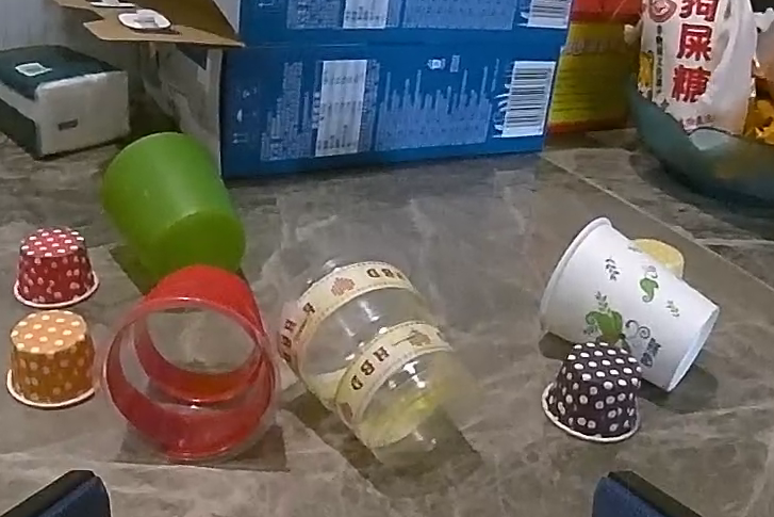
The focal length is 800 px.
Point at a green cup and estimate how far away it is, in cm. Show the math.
Location: (163, 193)
Edges: (121, 235), (225, 188)
Apparent size = sqrt((225 - 121)^2 + (235 - 188)^2) = 114 px
True size ≈ 6.3 cm
Distance from the camera = focal length * true size / apparent size = 800 * 6.3 / 114 = 44.2 cm
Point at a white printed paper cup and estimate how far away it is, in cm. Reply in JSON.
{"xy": [612, 294], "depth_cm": 37.8}
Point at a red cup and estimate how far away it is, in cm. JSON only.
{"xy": [56, 275], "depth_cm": 40.8}
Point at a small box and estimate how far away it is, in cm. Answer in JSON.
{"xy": [56, 101], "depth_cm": 57.6}
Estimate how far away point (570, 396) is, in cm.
35.4
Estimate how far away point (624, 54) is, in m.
0.735
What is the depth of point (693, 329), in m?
0.360
